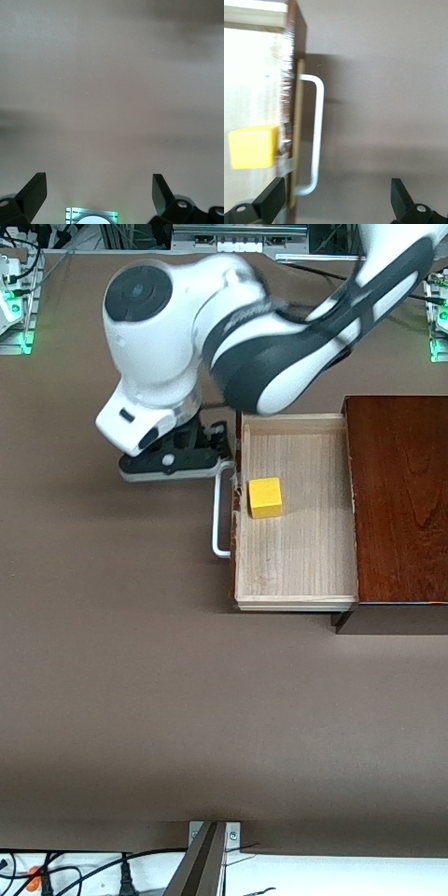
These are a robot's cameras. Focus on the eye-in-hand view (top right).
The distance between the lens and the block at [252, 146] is 235 mm.
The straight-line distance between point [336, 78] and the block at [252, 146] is 213 mm.
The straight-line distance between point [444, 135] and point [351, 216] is 269 mm.
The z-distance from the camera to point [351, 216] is 397 mm.
